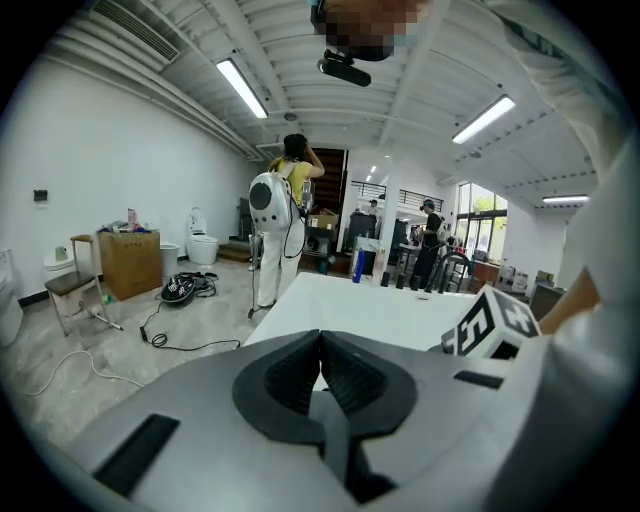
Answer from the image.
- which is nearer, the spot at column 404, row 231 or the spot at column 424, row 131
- The spot at column 424, row 131.
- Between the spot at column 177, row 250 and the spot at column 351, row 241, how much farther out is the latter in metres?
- 1.67m.
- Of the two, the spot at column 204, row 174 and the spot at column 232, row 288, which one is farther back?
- The spot at column 204, row 174.
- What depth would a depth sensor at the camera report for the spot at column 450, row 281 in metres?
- 2.95m.
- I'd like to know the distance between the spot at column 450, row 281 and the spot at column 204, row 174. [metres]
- 5.98m.
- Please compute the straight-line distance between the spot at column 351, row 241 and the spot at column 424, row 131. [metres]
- 2.69m.
